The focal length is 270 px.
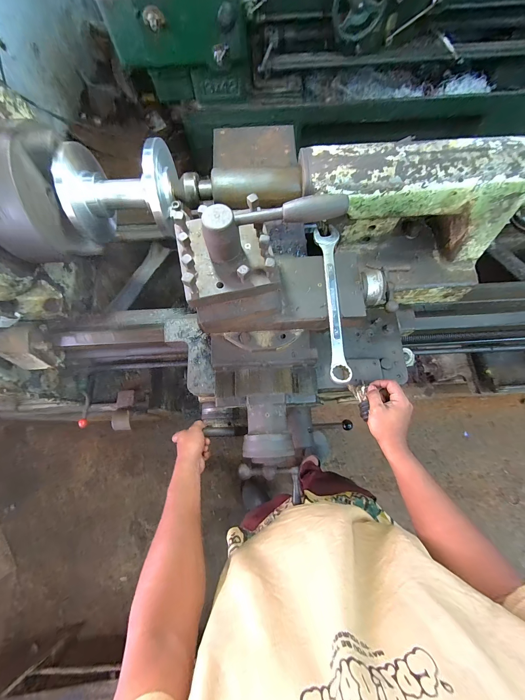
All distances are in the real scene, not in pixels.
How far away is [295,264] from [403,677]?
524mm

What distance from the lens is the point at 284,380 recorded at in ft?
1.856

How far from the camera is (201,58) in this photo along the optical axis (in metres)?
1.329

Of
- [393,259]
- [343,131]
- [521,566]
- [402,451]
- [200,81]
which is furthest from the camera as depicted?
[343,131]

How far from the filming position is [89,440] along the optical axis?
1.416 meters

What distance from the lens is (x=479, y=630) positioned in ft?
0.713

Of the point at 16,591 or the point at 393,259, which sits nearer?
the point at 393,259

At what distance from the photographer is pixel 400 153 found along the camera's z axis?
18.24 inches

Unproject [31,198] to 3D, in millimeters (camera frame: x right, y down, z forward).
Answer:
(-373, -245, 437)

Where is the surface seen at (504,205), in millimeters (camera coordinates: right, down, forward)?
(450, -269, 501)

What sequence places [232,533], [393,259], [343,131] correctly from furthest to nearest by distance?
[343,131] → [393,259] → [232,533]

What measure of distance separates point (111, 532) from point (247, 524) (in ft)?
3.653

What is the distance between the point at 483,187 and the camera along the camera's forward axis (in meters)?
0.471

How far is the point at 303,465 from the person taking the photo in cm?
126.9

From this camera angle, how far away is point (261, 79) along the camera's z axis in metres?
1.470

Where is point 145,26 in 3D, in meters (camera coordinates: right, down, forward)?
(-0.505, -1.393, 1.162)

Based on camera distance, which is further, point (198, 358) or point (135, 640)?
point (198, 358)

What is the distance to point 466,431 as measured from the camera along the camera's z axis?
1.375 metres

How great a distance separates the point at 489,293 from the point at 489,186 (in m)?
0.293

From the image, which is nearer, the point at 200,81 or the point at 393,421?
the point at 393,421

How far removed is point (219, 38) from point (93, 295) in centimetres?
137.5

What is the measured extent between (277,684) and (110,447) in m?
1.476

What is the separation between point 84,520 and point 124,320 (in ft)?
4.183
